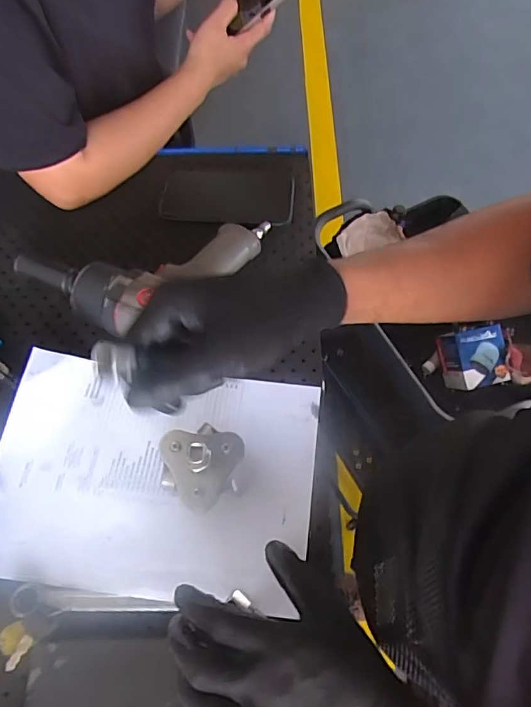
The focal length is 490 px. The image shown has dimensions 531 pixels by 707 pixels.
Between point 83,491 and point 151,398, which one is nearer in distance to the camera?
point 151,398

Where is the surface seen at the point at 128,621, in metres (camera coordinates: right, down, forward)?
(-0.113, 0.222, 0.408)

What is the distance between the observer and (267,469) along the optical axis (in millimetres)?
465

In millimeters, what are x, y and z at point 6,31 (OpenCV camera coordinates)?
(-252, -314, 472)

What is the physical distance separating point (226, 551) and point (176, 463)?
91mm

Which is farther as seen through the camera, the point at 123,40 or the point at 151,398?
the point at 123,40

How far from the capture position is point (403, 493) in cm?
44.2

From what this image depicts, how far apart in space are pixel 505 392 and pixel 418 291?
0.433 meters

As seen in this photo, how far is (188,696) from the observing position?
1.104 ft

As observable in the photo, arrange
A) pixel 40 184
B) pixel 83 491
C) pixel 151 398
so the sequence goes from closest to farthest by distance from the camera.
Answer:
1. pixel 151 398
2. pixel 83 491
3. pixel 40 184

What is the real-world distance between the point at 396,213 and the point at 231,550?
629 mm

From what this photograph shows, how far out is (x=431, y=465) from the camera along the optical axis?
16.74 inches

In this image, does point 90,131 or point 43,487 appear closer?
point 43,487

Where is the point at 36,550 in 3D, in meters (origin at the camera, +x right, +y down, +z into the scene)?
(-0.199, 0.172, 0.431)

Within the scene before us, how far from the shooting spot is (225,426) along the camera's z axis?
478mm

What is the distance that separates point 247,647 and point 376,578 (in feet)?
0.502

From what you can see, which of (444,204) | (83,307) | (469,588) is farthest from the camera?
(444,204)

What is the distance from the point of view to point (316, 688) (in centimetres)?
33.0

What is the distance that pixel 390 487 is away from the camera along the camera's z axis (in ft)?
1.526

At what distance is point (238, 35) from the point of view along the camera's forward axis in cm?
63.7

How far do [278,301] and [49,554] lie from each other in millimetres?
304

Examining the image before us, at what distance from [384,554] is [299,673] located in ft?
0.469

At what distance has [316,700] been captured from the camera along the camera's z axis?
12.96 inches
